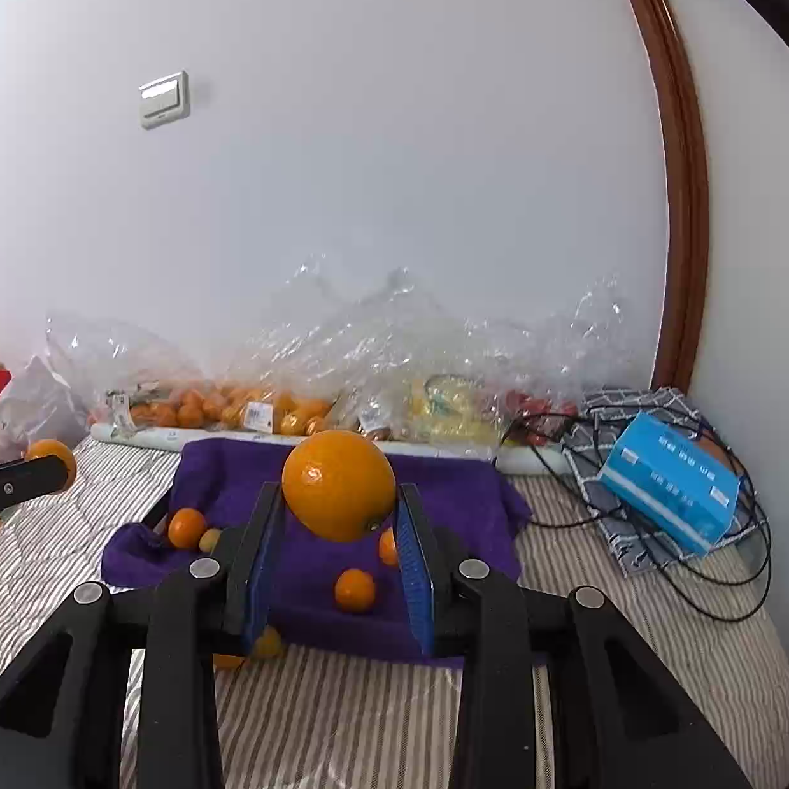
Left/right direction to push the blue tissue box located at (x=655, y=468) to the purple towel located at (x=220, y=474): left.
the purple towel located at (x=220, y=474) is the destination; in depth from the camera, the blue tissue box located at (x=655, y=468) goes farther
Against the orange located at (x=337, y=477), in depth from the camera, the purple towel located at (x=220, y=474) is farther.
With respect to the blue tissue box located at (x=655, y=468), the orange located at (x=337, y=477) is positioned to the left in the frame.
